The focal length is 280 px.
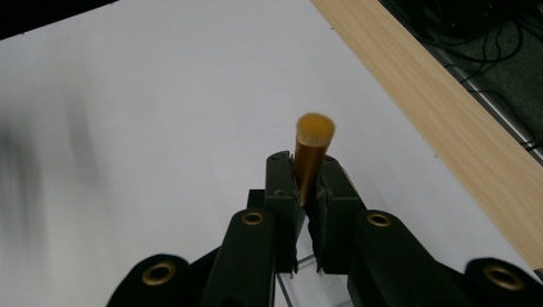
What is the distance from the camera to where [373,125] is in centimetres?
29.6

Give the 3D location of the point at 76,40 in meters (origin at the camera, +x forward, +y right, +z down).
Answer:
(0.370, -0.261, -0.153)

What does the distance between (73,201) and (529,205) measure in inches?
18.26

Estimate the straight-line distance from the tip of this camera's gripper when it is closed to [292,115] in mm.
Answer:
199

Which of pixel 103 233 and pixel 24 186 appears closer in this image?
pixel 103 233

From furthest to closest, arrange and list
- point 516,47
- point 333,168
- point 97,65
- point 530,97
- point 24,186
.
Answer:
point 516,47
point 530,97
point 97,65
point 24,186
point 333,168

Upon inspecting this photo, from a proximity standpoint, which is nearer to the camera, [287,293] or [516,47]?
[287,293]

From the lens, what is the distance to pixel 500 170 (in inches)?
11.79

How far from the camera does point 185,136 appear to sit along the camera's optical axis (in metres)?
0.301

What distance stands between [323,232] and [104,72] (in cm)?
36.8

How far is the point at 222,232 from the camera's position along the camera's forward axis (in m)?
0.257

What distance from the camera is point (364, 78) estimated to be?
0.323 metres

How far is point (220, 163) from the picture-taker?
0.286 meters

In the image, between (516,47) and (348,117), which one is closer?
(348,117)

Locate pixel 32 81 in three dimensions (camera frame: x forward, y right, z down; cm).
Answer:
(34.4, -29.7, -9.2)

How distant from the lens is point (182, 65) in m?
0.342

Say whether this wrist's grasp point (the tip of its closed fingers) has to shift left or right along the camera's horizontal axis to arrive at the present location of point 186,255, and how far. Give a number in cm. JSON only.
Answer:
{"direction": "left", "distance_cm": 8.5}

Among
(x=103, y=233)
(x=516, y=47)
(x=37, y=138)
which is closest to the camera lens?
(x=103, y=233)

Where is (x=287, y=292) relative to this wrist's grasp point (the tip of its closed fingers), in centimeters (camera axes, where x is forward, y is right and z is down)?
(11.9, 0.5, 10.7)

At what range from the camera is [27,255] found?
25.9cm

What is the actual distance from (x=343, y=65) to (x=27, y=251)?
380 millimetres

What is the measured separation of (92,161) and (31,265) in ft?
0.352

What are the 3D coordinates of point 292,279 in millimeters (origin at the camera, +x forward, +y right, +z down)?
(235, 19, 106)

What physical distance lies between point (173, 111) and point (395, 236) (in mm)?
294

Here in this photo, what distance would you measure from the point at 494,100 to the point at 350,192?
152.6 centimetres

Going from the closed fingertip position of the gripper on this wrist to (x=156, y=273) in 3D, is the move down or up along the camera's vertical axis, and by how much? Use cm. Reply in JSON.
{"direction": "down", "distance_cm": 1.7}

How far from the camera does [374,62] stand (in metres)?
0.365
